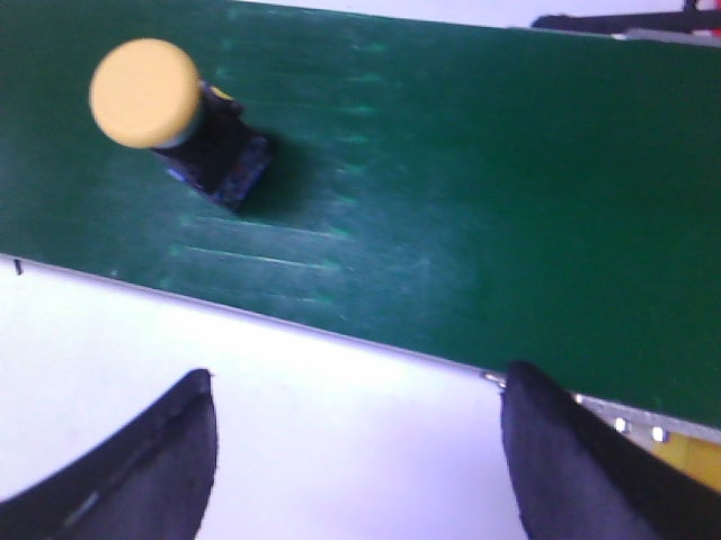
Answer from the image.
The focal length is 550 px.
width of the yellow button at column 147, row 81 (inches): 1.4
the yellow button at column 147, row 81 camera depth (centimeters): 17.7
